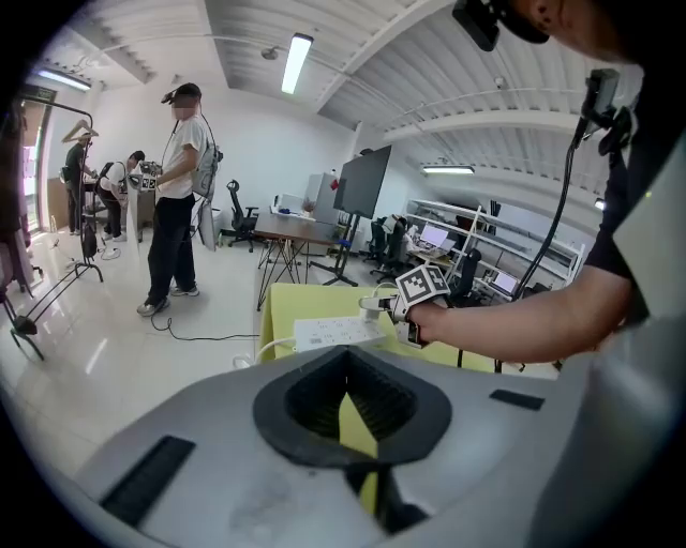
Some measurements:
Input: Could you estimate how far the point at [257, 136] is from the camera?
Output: Around 213.7 cm.
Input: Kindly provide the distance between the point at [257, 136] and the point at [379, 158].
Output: Around 239.2 cm.
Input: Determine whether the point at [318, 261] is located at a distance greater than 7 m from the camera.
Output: Nope
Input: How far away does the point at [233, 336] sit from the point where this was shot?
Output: Around 102.4 cm.
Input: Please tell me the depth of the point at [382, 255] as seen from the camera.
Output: Close to 310.3 cm.
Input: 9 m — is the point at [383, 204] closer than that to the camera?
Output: Yep
